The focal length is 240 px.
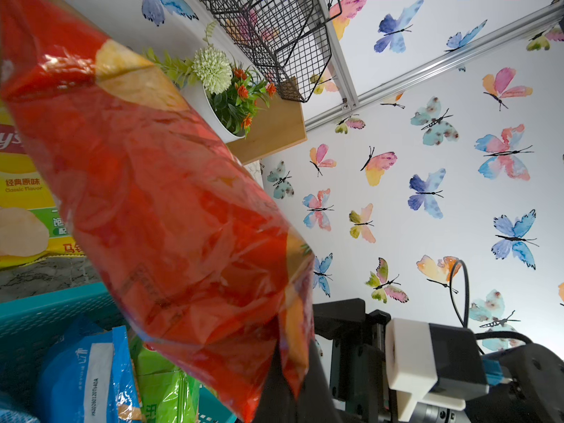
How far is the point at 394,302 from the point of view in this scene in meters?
0.738

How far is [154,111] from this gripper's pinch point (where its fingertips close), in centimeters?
11.4

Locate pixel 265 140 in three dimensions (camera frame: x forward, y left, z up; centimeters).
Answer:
(53.2, 3.4, 14.7)

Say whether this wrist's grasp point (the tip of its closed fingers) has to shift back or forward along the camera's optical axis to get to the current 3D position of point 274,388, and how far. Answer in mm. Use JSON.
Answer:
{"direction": "back", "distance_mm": 28}

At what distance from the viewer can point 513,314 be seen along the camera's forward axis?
605 mm

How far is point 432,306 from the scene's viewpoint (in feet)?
2.271

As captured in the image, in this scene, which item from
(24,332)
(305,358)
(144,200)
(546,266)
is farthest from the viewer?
(546,266)

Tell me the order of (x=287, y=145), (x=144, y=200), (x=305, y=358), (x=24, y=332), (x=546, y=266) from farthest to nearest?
(x=546, y=266) > (x=287, y=145) > (x=24, y=332) > (x=144, y=200) > (x=305, y=358)

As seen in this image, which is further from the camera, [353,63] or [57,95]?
[353,63]

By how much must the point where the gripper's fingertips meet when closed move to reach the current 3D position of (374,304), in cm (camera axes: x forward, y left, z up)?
(66.9, -30.1, -23.6)

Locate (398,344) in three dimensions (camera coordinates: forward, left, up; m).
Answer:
(0.120, -0.061, -0.065)

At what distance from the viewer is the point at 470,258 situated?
2.175 feet

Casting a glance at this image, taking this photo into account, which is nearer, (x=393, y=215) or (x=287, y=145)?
(x=287, y=145)

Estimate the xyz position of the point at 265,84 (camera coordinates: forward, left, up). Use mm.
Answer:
(465, 31, 230)

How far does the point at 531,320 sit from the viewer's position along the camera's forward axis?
0.589m

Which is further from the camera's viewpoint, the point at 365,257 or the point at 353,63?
the point at 365,257

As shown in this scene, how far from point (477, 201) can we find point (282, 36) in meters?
0.678

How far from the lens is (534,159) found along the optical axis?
0.624 metres

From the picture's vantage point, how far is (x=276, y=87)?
1.709ft

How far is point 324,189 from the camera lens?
0.881 metres

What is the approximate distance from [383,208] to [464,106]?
37.6cm

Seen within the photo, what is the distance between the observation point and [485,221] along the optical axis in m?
0.657

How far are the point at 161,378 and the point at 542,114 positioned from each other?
1011 mm

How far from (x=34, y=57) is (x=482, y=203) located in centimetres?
88.9

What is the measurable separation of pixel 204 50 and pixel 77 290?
34.9cm

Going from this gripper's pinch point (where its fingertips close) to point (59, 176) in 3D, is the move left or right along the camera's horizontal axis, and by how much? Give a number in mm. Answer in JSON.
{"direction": "left", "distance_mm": 97}

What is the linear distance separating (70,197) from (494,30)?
1018 mm
